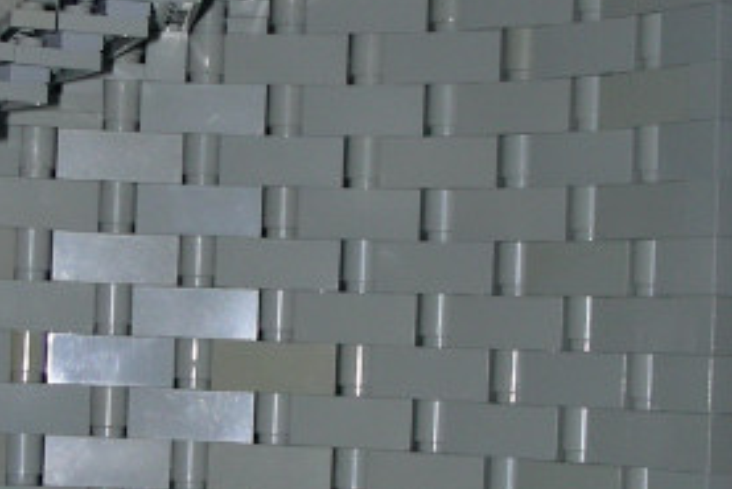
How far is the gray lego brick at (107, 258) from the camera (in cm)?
44.2
